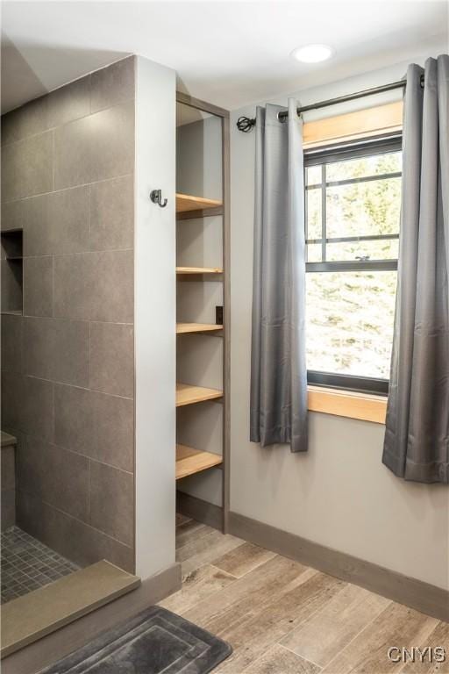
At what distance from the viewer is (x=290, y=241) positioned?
8.83ft

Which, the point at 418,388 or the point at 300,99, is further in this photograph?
the point at 300,99

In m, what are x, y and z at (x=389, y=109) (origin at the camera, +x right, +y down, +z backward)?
(0.74, -1.01, -2.45)

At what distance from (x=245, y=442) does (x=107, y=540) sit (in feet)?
3.03

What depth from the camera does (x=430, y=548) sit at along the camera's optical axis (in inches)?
95.3

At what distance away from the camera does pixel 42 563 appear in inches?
110

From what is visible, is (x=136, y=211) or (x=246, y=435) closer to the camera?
(x=136, y=211)

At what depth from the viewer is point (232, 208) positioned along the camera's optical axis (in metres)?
3.11

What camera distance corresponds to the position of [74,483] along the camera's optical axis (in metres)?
2.78

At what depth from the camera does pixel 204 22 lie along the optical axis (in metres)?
2.06

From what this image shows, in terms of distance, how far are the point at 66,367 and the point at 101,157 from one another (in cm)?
104

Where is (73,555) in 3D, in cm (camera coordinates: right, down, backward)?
(-77, 111, -281)

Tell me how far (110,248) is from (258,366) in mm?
975

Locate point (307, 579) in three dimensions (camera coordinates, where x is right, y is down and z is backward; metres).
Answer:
(0.41, 1.20, -2.72)

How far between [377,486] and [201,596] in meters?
0.97

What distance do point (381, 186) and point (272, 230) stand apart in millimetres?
558

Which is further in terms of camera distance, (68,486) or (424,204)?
(68,486)

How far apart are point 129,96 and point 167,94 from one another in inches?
8.2

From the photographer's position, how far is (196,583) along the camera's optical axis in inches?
106

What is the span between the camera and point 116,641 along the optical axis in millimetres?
2227

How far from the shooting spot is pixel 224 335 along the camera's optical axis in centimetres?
313
